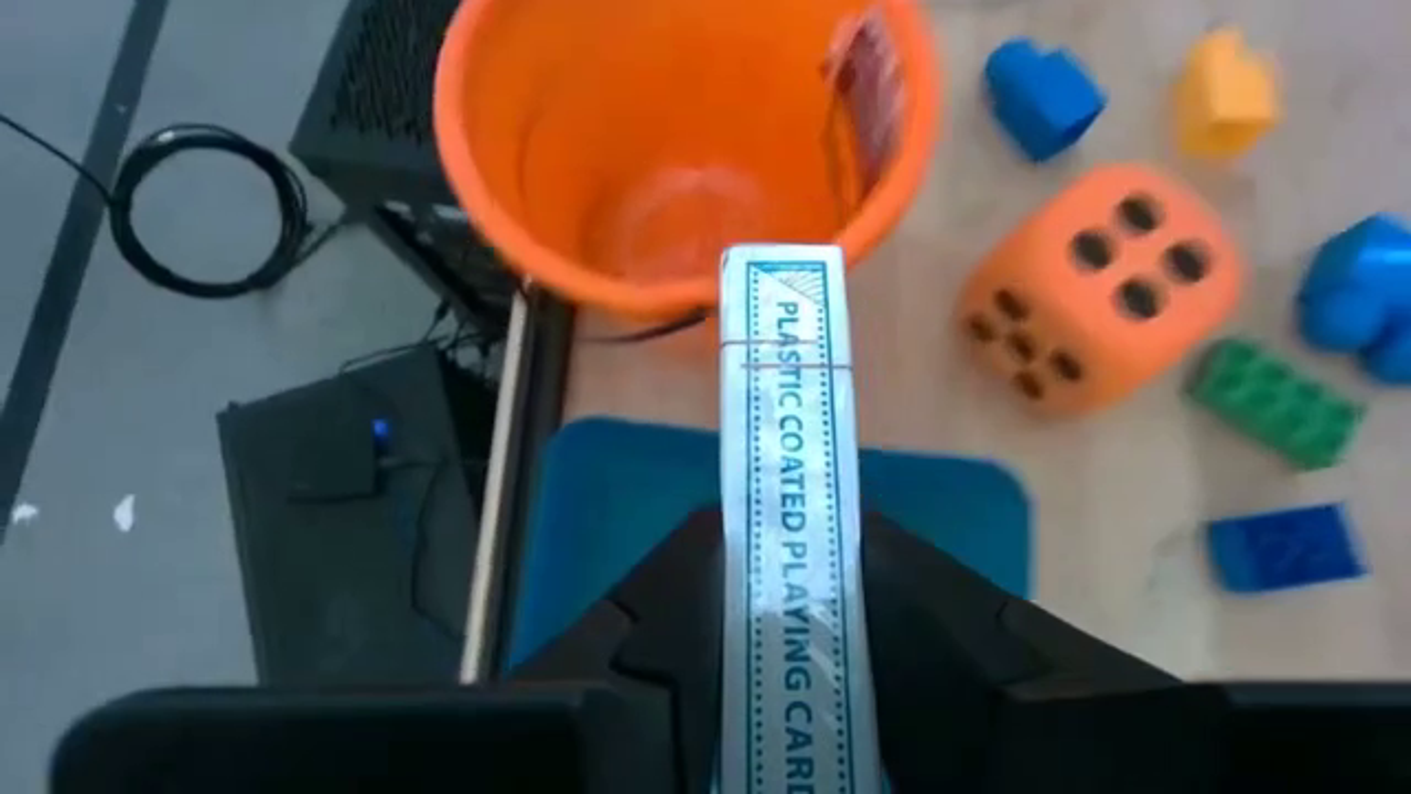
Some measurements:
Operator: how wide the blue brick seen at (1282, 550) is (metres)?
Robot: 0.030 m
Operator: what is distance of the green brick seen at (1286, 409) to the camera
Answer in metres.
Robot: 0.316 m
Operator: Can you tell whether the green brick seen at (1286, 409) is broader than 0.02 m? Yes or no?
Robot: yes
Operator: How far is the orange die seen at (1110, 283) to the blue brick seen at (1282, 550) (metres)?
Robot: 0.144 m
